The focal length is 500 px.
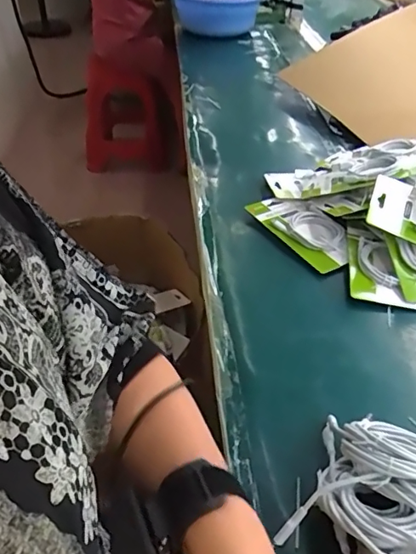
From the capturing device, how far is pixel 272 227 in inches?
28.52

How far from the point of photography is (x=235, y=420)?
1.574ft

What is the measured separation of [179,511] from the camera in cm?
31.6

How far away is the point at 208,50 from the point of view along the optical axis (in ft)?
5.098

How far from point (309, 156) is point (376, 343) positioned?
0.490 m

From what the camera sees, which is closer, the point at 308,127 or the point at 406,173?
the point at 406,173

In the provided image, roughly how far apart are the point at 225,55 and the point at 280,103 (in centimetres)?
40.7

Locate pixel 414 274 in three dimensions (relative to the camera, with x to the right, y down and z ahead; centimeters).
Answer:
(25.9, -0.3, 62.3)

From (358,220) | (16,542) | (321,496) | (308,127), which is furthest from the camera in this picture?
(308,127)

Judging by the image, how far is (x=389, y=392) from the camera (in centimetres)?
51.3

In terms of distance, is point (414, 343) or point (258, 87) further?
point (258, 87)

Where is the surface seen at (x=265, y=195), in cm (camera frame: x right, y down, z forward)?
(9.3, -13.0, 80.4)

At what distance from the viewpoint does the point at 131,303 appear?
1.343ft

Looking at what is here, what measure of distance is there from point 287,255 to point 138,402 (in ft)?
1.218

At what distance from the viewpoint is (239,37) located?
1594 mm

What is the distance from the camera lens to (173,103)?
2.035m

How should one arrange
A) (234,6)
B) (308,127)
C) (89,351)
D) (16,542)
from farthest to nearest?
(234,6) > (308,127) > (89,351) > (16,542)

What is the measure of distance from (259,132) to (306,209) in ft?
1.237

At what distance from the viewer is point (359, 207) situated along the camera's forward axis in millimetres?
696

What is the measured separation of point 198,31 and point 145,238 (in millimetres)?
843

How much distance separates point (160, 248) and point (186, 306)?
0.150 meters

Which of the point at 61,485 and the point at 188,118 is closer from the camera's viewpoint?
the point at 61,485

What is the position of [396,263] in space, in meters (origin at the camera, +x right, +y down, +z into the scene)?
(0.243, -0.017, 0.644)
